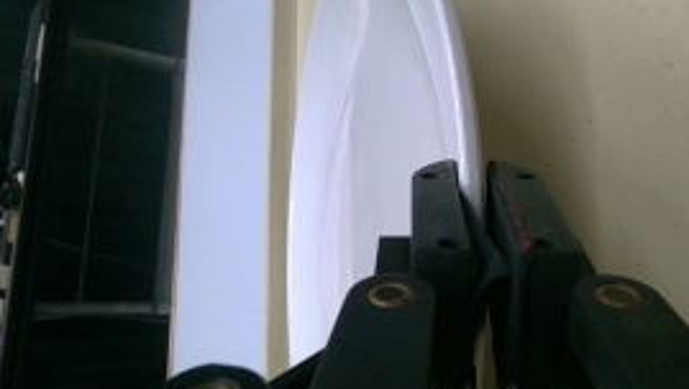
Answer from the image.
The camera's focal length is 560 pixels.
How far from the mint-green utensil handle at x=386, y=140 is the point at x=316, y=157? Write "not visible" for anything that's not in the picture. not visible
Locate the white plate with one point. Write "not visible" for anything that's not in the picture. x=370, y=131
